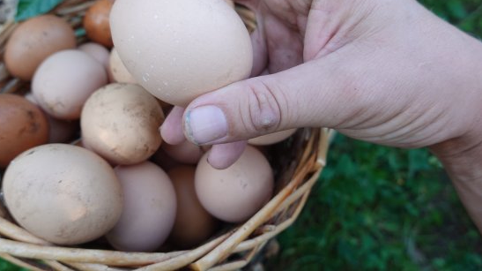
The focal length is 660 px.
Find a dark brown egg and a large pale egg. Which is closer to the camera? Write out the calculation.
Dark brown egg: at (4, 128), depth ≈ 36.7 cm
Large pale egg: at (180, 39), depth ≈ 30.1 cm
Compare the depths: 30.1 < 36.7
Closer: large pale egg
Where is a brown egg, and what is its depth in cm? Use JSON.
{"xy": [63, 193], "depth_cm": 32.5}
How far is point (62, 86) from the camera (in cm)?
38.9
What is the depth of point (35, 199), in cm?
32.2
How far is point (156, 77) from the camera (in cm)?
30.7
